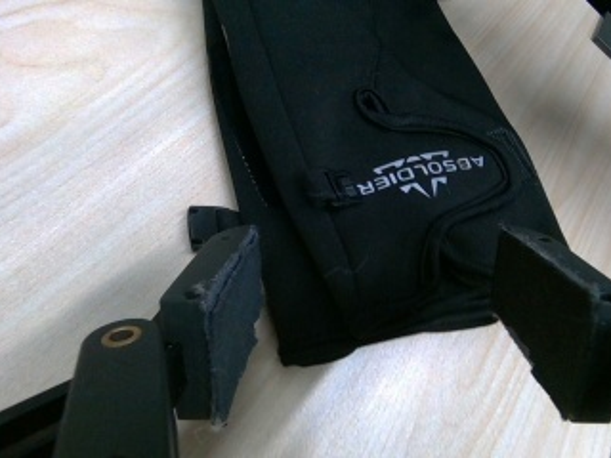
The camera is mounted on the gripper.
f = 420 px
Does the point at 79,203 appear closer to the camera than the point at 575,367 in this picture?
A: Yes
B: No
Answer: B
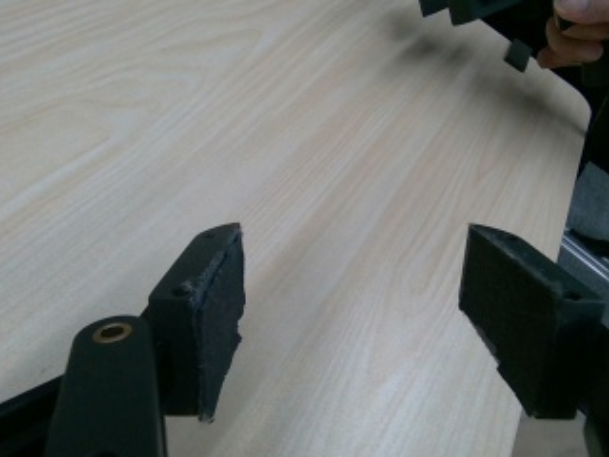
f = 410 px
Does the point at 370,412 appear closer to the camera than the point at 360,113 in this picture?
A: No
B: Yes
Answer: B
